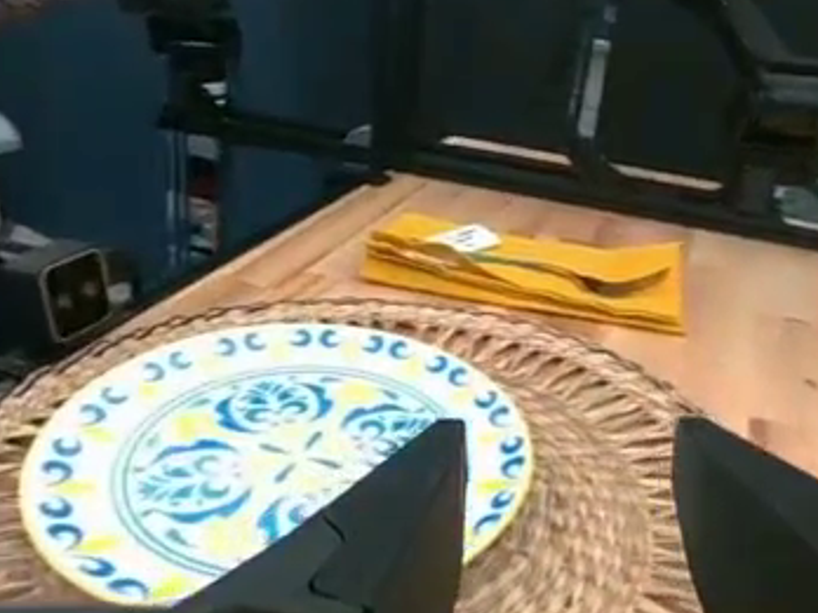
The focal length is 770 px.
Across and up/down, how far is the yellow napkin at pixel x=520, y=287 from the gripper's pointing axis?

The in-plane displacement from the gripper axis to the yellow napkin at pixel x=520, y=287 amounts to 0.6 centimetres right and 11.2 centimetres down.

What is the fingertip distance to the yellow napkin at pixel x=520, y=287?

Around 41.9 centimetres to the yellow napkin at pixel x=520, y=287.

